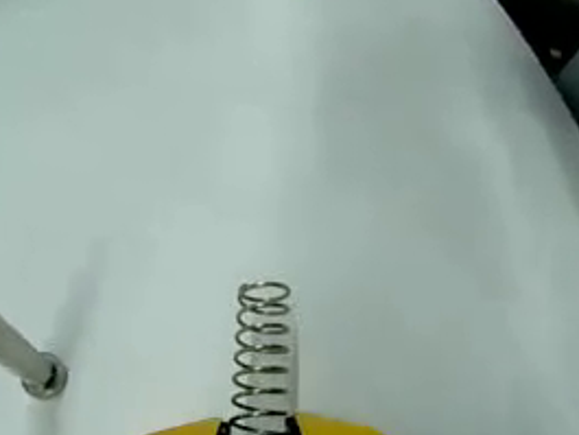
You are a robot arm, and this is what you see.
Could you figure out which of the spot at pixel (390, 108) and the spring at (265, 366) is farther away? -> the spot at pixel (390, 108)
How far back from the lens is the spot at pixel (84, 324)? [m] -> 0.154 m
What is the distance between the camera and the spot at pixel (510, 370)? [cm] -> 14.3 cm
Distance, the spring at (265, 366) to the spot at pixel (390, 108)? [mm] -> 145 mm
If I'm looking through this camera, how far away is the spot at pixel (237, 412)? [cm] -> 13.6 cm
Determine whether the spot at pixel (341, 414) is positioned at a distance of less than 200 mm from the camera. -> yes
